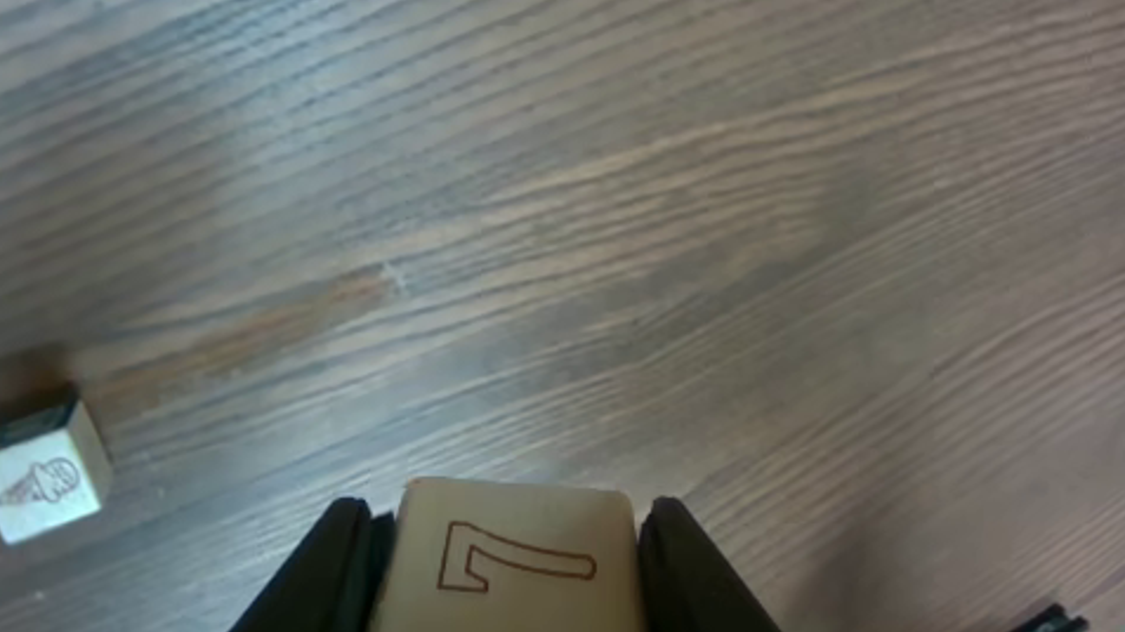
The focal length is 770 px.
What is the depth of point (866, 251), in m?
0.380
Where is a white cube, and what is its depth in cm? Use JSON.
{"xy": [41, 470], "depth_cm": 23.7}
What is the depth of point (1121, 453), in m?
0.488
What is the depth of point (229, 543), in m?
0.293
